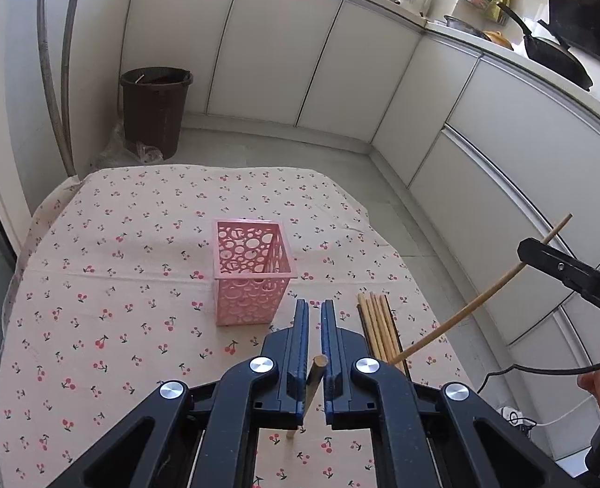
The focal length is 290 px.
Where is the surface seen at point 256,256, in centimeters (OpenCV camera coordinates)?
(-5.2, 1.5, 34.3)

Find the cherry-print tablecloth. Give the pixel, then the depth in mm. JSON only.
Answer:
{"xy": [98, 289], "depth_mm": 288}

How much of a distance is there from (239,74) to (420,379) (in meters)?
1.142

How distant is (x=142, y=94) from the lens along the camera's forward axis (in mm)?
699

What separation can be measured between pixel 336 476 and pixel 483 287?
77.2cm

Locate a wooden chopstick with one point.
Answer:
(312, 389)

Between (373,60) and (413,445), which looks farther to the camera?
(373,60)

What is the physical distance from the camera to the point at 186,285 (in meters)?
0.338

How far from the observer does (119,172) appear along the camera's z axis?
443mm

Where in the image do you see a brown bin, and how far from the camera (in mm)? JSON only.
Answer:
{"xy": [156, 114], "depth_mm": 766}

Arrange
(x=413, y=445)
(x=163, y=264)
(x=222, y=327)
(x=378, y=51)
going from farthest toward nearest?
1. (x=378, y=51)
2. (x=163, y=264)
3. (x=222, y=327)
4. (x=413, y=445)

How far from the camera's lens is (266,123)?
118.6 cm

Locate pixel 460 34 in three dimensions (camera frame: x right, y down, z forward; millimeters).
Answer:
(583, -779, 731)

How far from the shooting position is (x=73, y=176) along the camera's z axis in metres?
0.417

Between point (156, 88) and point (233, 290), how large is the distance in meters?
0.757

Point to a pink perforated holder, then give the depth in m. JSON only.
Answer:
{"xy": [251, 277], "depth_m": 0.259}

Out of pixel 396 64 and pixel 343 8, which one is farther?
pixel 396 64

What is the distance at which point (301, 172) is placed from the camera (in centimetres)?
58.7

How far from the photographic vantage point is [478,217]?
0.787 m

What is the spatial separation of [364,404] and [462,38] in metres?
1.183

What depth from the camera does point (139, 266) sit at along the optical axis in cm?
33.2
